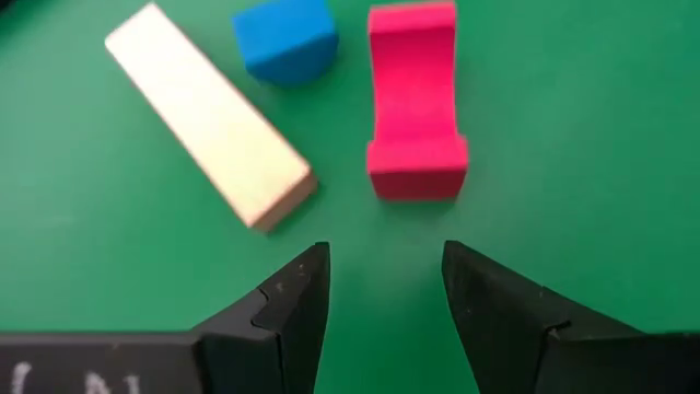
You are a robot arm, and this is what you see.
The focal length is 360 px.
<question>Is the gripper lined up with the pink arch-shaped block at [413, 109] to within 2 centimetres?</question>
<answer>no</answer>
<question>What distance is the pink arch-shaped block at [413, 109] from the camera at (cm)? Round it. Don't use digits.</question>
<answer>twelve centimetres</answer>
<question>How far are the pincers' tips from the cream bar (cm)? Round it. Don't use digits.</question>
<answer>nine centimetres</answer>
<question>sideways + vertical offset from gripper axis to the blue block at [287, 39]
In cm, please. Round it. Don't use digits.</question>
<answer>left: four centimetres, up: seven centimetres</answer>
<question>The blue block at [287, 39] — how far ahead of the fingertips along the approach axis (cm)? Round it. Don't use digits.</question>
<answer>six centimetres</answer>
